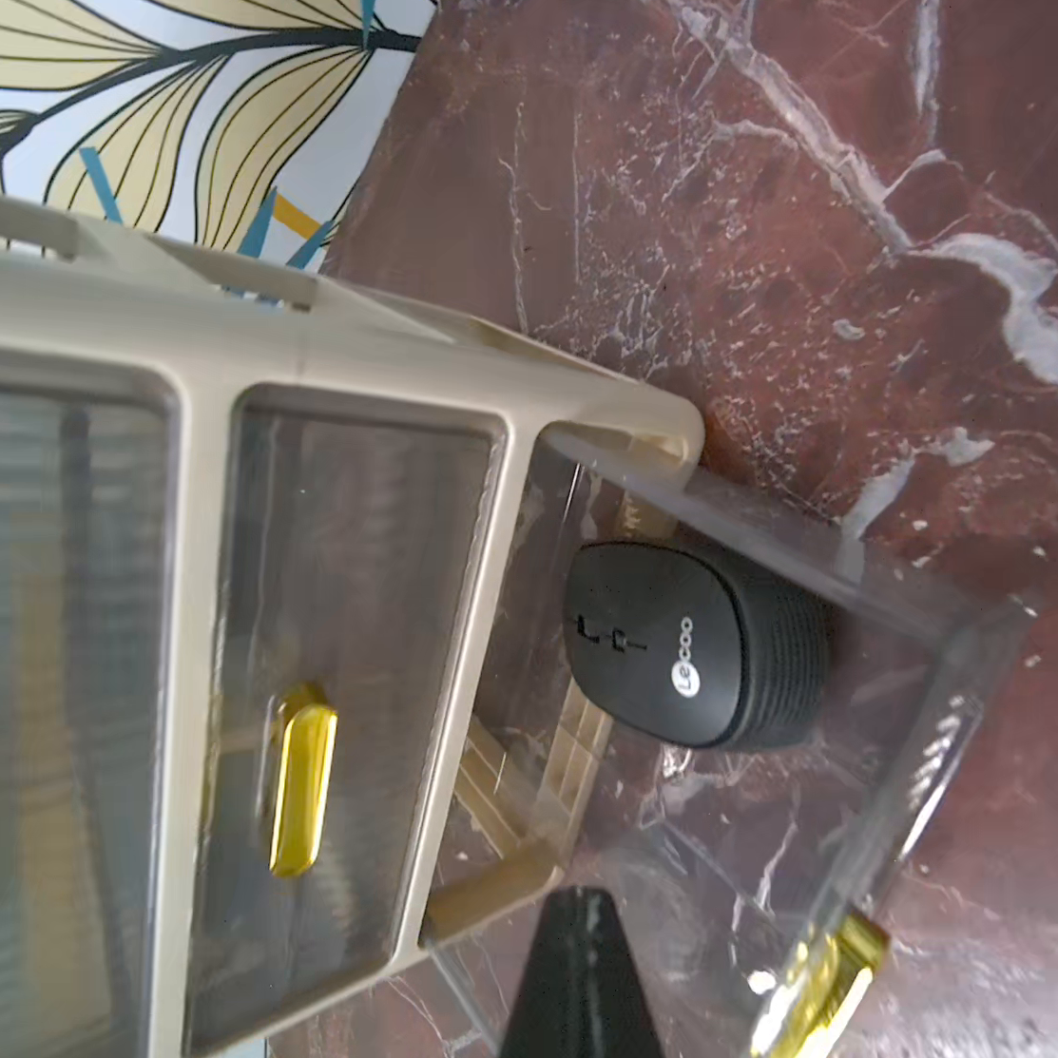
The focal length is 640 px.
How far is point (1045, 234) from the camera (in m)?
0.15
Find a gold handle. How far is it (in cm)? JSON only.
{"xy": [306, 721], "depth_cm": 15.6}
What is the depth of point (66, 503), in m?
0.12
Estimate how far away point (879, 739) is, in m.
0.19
